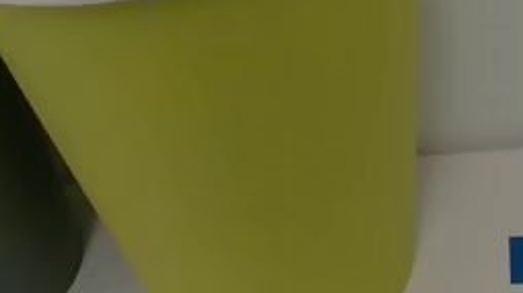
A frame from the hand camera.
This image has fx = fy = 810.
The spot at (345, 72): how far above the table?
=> 169 mm
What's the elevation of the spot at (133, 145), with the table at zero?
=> 159 mm
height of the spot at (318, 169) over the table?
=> 128 mm
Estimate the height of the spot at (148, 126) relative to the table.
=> 169 mm
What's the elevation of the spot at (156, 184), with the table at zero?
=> 137 mm
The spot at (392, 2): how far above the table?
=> 184 mm
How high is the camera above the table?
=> 334 mm
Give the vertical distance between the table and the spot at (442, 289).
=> 0 mm
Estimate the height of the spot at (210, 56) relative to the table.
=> 197 mm
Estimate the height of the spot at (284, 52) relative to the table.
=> 190 mm
